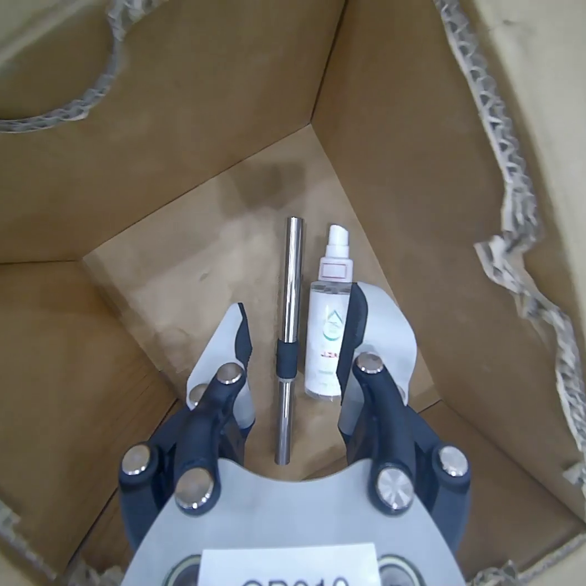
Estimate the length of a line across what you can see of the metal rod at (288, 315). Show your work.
Actual size ≈ 22.2 cm
Edges: (281, 465), (293, 216)
Size in pixels = sqrt((293 - 281)^2 + (465 - 216)^2) = 249 px
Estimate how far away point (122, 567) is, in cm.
12.3
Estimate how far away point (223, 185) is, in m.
0.217
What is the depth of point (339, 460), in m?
0.275
